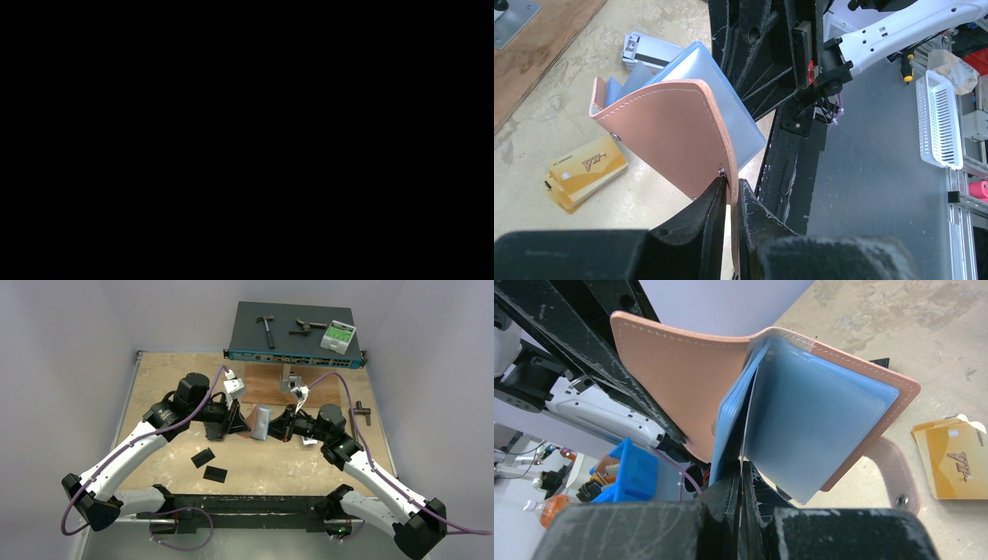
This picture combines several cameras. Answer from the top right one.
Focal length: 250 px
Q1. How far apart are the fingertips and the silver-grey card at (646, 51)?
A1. approximately 37.3 cm

